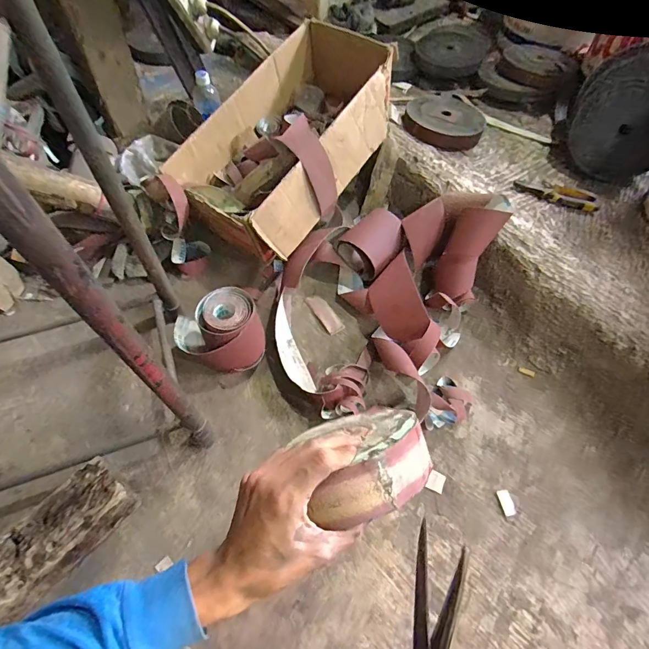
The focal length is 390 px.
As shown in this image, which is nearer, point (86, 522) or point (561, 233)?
point (86, 522)

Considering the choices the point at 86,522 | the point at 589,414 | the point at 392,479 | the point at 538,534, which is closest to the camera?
the point at 392,479

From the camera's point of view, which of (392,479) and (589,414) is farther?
(589,414)

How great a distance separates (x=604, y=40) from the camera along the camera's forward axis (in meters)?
0.97

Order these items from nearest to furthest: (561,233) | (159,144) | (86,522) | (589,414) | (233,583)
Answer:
(233,583) < (86,522) < (589,414) < (561,233) < (159,144)

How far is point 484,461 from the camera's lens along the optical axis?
610 mm

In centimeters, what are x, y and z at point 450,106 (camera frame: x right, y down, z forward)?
(32.3, -55.9, 99.2)

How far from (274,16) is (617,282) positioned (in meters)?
1.50

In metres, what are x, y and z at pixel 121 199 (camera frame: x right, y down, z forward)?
(-0.264, -0.162, 0.503)

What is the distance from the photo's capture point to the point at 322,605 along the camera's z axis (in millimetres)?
507

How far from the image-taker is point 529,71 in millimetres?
1062

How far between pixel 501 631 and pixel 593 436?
33.5 cm

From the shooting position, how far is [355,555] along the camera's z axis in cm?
53.5

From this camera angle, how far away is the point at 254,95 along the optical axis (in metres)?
0.84

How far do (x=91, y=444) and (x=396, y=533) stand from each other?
472mm

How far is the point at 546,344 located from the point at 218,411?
59.4 centimetres

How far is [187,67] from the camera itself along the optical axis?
3.315 ft

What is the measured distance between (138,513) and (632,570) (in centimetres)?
70.4

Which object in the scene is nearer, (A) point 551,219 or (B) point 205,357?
(B) point 205,357

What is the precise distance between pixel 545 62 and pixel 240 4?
1118 millimetres

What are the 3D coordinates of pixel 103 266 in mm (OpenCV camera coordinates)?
(-444, -116, 774)

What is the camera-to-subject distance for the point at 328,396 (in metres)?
0.62

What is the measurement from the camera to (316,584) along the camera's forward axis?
51.6 cm
